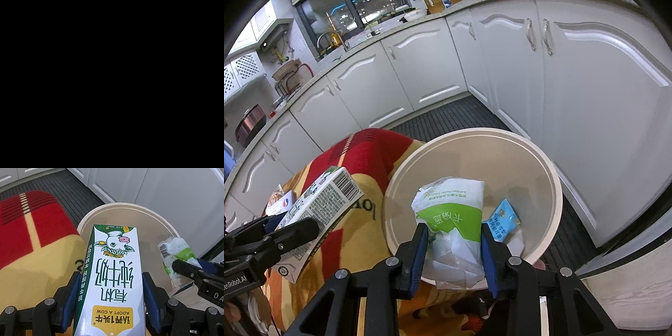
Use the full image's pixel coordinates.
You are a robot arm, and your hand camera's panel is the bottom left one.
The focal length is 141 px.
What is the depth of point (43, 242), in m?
0.18
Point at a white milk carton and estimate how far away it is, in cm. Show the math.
Location: (113, 282)
Endpoints: (79, 286), (143, 292)
Span in the image = sqrt((143 - 79)**2 + (292 - 286)**2) = 64 px
Physical span ~ 4.6 cm
Depth = focal length * physical span / span in the image = 141 * 4.6 / 64 = 10.1 cm
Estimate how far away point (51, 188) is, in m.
1.03
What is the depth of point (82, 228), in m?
0.29
